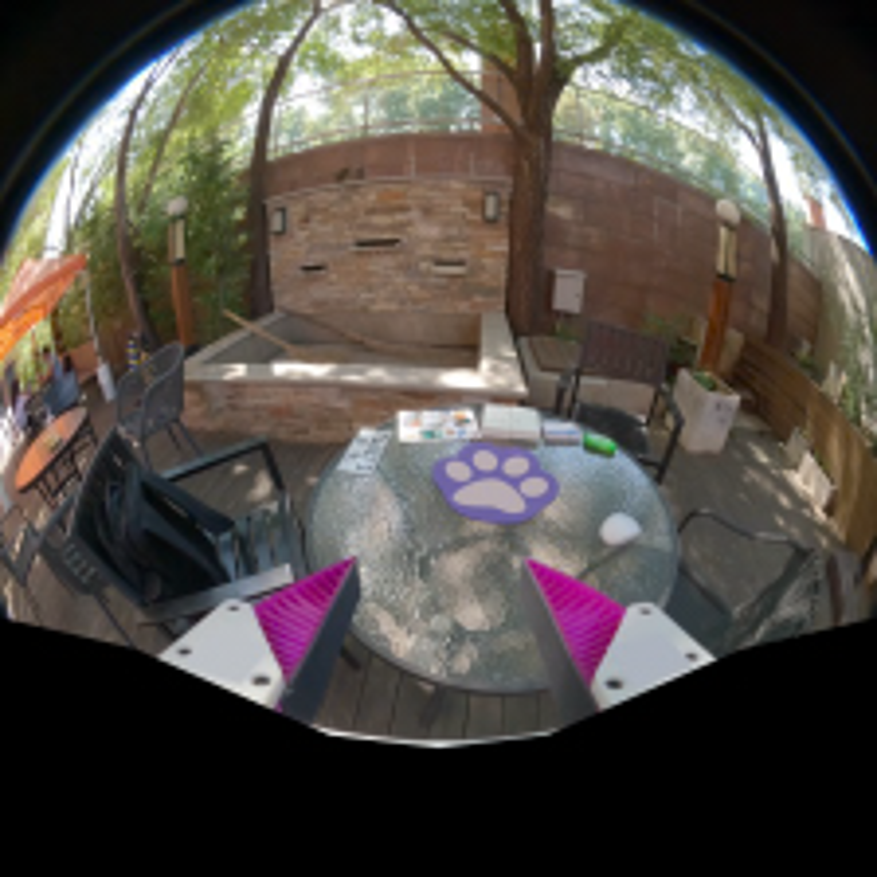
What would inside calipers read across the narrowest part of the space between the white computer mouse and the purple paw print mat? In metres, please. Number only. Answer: 0.12
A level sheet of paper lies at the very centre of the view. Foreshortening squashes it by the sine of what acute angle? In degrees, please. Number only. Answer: 32
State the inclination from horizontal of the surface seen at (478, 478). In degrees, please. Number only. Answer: 2
